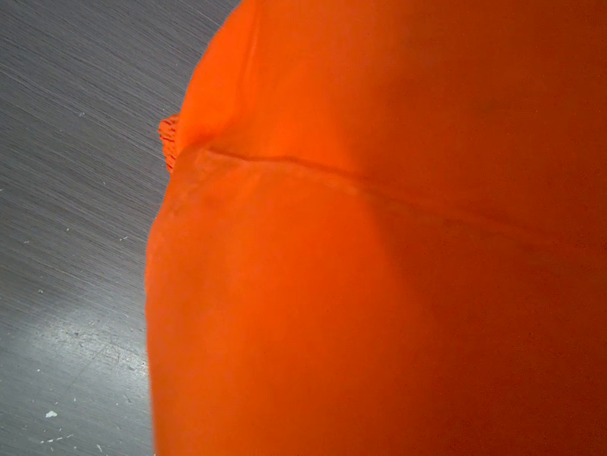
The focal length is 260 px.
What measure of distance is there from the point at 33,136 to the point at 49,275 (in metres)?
0.146

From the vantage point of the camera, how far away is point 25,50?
0.286 m

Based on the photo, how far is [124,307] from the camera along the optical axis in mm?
302

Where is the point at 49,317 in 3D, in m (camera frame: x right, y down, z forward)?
(-0.286, 0.095, 0.290)

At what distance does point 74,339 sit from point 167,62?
1.051ft

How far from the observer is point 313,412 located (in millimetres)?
67

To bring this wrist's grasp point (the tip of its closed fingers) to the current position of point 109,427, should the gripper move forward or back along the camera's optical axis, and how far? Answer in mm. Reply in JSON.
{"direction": "forward", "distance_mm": 207}

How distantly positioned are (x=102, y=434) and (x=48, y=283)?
177mm

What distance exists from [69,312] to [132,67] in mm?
274

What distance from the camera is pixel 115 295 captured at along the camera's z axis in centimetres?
30.0

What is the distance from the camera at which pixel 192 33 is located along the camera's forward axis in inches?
12.30

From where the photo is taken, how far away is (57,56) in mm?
290

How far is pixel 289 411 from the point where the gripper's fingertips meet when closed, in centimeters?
2.7

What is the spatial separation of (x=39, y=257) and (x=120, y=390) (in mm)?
170

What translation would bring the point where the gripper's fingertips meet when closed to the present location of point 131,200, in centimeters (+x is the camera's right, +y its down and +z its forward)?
(-20.2, -8.2, 20.9)

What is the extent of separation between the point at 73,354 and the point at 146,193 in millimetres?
190

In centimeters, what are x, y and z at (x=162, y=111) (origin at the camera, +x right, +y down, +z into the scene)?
(-16.7, -13.0, 30.8)

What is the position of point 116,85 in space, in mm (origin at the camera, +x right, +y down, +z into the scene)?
(-217, -155, 300)

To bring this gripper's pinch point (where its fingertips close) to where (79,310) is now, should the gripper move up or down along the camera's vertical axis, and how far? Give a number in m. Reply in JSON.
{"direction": "down", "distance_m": 0.037}

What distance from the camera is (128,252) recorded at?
302mm

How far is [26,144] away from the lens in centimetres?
28.6

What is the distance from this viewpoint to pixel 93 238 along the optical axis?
296 mm
